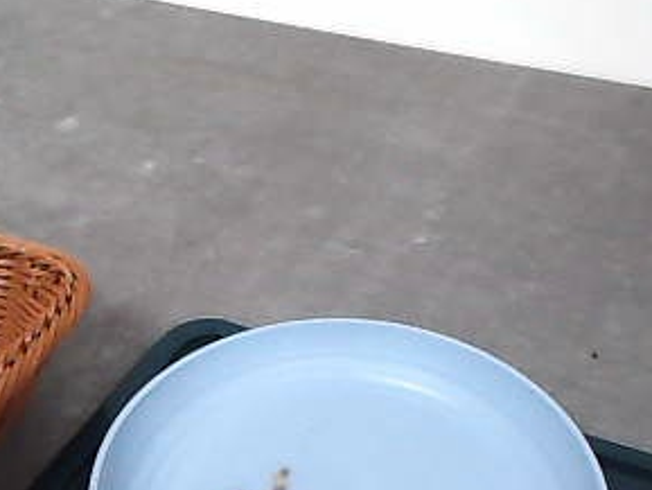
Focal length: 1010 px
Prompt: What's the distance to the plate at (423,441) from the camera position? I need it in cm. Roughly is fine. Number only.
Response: 44

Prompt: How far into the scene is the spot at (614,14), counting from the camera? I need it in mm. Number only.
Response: 712

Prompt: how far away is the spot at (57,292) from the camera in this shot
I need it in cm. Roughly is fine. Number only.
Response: 44

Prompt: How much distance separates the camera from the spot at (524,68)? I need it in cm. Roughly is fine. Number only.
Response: 75

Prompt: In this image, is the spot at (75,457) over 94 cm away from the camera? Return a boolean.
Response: False

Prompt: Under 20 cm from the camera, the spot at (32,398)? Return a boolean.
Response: False

